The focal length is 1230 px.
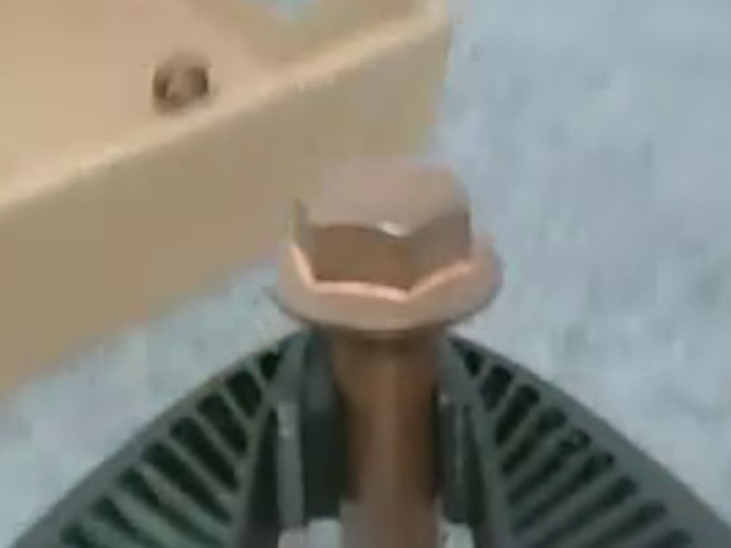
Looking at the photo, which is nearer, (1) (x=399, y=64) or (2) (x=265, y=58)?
(1) (x=399, y=64)

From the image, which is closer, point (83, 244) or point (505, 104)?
point (83, 244)

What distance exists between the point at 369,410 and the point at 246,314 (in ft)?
0.87

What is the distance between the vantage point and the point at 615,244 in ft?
1.40

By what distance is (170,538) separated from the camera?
97mm

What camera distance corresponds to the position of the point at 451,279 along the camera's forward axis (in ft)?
0.37

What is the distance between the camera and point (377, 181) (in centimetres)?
11.1

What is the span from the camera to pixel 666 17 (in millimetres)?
539

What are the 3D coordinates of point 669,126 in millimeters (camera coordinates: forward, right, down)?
(479, 121, -58)

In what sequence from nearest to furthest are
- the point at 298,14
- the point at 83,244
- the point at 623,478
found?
the point at 623,478
the point at 83,244
the point at 298,14

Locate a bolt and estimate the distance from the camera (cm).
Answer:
(377, 350), 11.3 cm

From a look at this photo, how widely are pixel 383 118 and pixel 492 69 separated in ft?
0.37

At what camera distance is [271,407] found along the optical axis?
0.363 feet

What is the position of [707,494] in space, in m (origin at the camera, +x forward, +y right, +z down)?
(0.356, 0.098, 0.063)

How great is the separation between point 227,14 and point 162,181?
0.530ft

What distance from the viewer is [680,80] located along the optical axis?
0.50 m

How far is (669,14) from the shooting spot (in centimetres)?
54.1

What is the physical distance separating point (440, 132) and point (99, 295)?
0.526 feet
